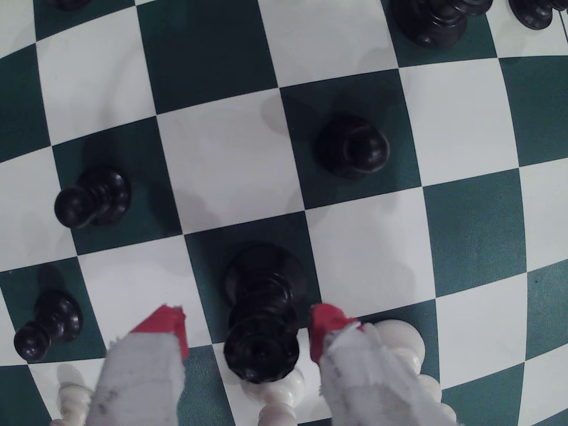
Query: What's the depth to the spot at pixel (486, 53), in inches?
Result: 5.5in
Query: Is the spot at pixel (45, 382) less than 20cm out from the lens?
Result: yes
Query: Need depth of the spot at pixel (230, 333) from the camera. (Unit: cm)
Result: 10.0cm
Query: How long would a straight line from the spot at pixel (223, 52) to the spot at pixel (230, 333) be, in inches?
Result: 3.2in
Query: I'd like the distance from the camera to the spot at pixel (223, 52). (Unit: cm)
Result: 13.7cm
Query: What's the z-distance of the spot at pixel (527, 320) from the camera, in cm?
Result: 15.5cm
